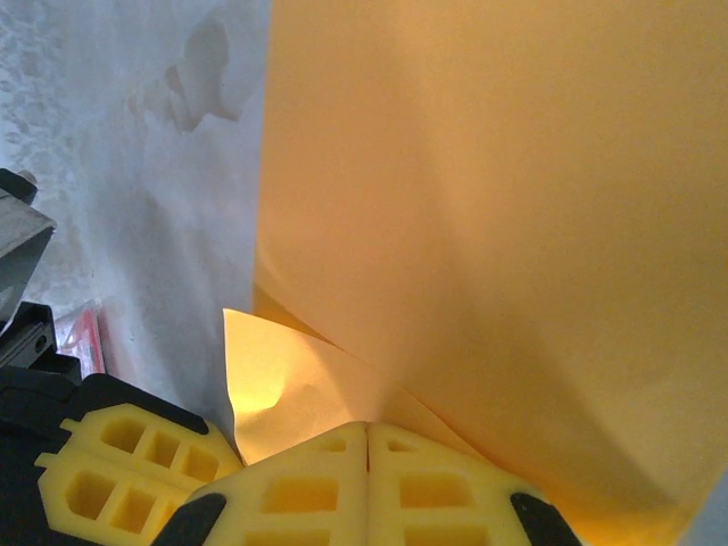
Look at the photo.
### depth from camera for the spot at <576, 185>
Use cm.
That's 6.0 cm.

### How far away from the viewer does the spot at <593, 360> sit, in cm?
6.2 cm or so.

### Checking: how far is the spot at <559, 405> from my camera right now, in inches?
That's 2.6 in.

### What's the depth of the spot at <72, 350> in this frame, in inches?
It's 10.2 in away.

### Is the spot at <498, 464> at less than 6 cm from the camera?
No.

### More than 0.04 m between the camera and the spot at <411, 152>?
Yes.

